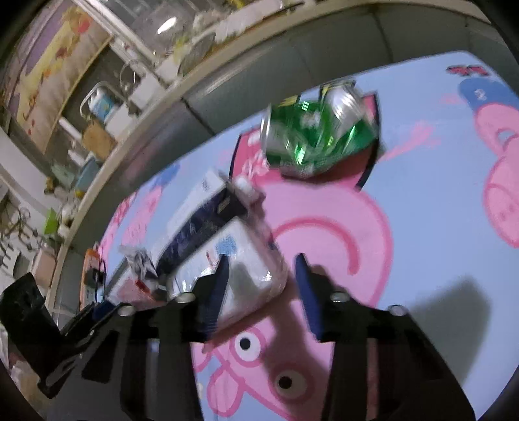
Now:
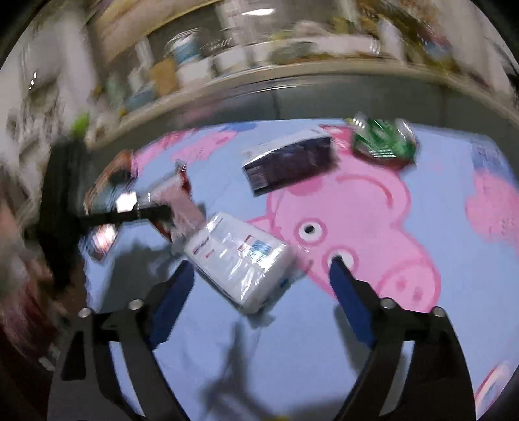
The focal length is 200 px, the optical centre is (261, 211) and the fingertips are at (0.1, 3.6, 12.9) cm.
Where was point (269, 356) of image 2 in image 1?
out of view
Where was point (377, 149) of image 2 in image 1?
[311, 156]
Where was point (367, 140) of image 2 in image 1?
[287, 153]
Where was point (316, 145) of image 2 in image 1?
[215, 209]
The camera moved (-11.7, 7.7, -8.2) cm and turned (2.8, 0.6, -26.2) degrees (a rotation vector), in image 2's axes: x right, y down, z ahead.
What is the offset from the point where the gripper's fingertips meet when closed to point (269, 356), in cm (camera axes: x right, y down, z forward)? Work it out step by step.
Match in image 1: out of view, so can't triangulate
Depth ≈ 13.4 cm
Right of the camera ≈ 0.6 cm
Down from the camera ≈ 12.0 cm
Offset = (right, down, depth) - fingertips = (0.6, 12.0, 13.4) - (0.1, 3.6, 12.9) = (0.5, 8.4, 0.5) cm
Between the fingers? no
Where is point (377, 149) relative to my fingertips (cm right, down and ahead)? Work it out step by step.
Match in image 1: (311, 156)
Lens distortion: too large to triangulate
Depth ≈ 24.4 cm
Right of the camera ≈ 16.8 cm
Down from the camera ≈ -9.1 cm
Offset = (right, down, depth) - fingertips = (16.8, -9.1, 24.4) - (0.1, 3.6, 12.9) = (16.7, -12.7, 11.5) cm
Between the fingers? no
